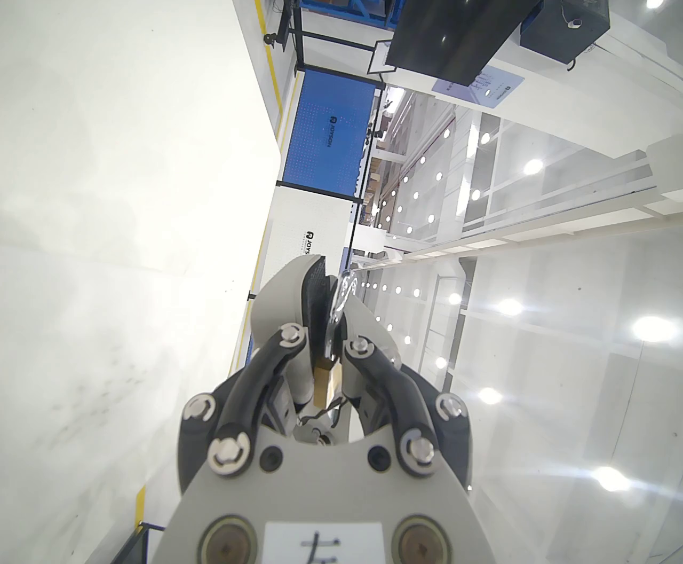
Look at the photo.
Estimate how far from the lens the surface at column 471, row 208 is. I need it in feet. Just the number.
24.6

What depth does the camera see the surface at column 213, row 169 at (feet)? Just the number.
1.0

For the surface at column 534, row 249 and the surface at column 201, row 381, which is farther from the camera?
surface at column 534, row 249

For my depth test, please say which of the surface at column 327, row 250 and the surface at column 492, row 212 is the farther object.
surface at column 492, row 212

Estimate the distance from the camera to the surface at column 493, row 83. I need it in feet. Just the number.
8.6

